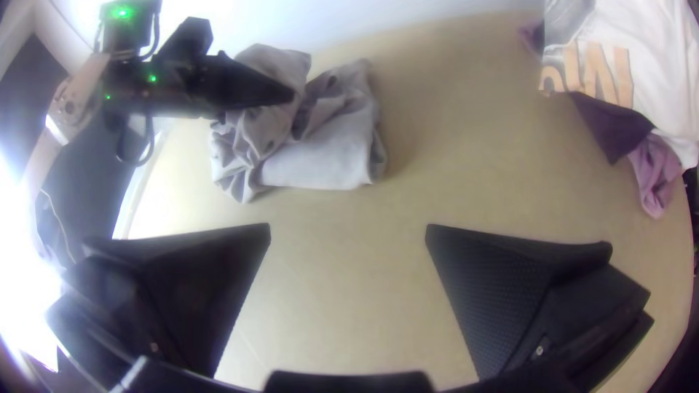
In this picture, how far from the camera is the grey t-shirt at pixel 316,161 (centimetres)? 27.6
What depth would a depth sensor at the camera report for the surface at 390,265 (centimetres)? 21.6
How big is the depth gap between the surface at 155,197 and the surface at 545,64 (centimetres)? 35.9
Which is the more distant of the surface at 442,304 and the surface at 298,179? surface at 298,179
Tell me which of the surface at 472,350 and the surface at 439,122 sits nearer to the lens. surface at 472,350
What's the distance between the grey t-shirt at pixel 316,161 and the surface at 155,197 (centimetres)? 57.7
